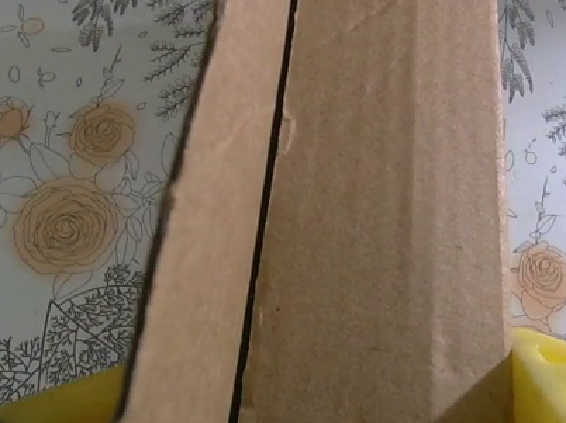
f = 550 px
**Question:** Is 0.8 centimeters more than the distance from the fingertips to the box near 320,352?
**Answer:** no

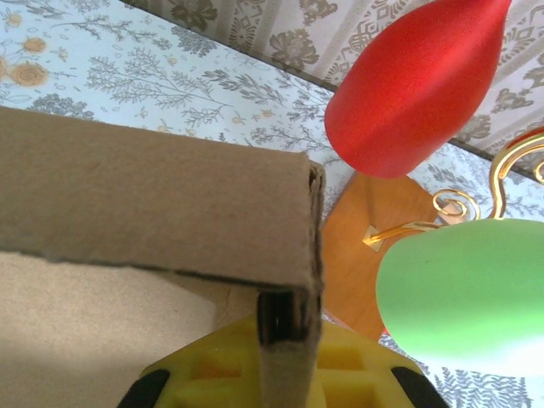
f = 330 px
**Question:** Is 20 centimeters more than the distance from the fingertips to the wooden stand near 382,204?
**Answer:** no

